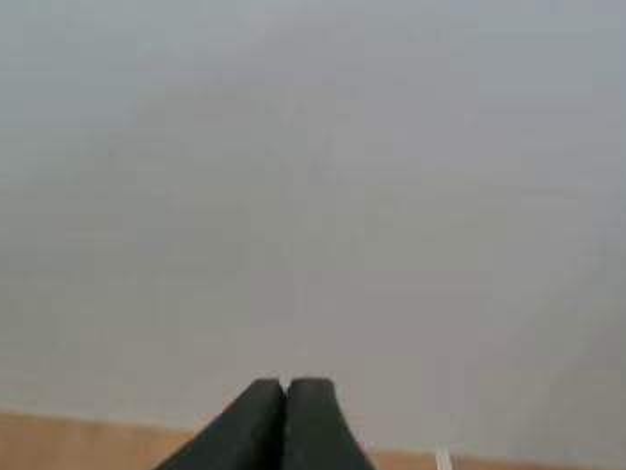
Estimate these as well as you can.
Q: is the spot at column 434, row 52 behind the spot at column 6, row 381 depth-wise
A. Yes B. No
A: B
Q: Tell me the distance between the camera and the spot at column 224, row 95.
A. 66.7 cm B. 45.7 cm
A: B
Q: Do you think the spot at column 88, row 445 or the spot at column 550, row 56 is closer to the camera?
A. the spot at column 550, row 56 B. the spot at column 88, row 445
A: A
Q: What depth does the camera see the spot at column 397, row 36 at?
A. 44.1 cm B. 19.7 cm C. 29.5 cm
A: A
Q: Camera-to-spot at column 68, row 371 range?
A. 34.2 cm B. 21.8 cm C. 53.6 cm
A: C
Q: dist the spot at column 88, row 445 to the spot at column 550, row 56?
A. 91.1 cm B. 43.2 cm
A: B
